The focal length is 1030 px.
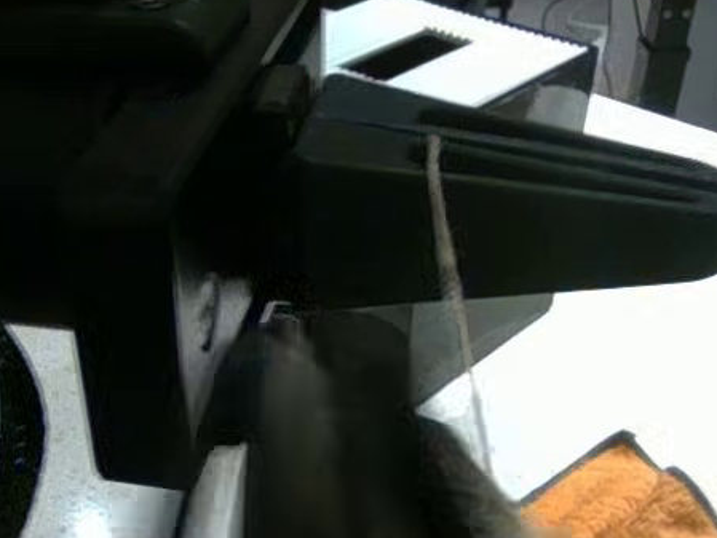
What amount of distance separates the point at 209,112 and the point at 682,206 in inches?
2.99

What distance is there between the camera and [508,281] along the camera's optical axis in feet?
0.578

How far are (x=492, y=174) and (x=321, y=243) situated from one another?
2.9cm

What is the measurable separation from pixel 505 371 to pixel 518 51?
0.169 m

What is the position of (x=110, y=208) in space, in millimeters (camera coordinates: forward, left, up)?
(135, 34, 8)

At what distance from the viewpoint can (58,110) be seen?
0.160 metres

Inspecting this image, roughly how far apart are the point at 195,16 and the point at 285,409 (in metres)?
0.081

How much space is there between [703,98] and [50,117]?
65.82 inches

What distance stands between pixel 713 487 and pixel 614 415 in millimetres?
65

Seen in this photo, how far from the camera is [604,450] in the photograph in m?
0.515

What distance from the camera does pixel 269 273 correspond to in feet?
0.571

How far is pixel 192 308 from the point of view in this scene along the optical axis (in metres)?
0.147

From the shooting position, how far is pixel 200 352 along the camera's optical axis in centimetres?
15.2

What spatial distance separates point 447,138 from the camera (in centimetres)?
17.6

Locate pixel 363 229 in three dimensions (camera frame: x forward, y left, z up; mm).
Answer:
(168, 0, 6)

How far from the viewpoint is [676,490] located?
45.7 cm

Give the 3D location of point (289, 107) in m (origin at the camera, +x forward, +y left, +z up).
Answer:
(0.166, 0.012, 0.025)

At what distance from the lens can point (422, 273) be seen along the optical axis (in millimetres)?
172
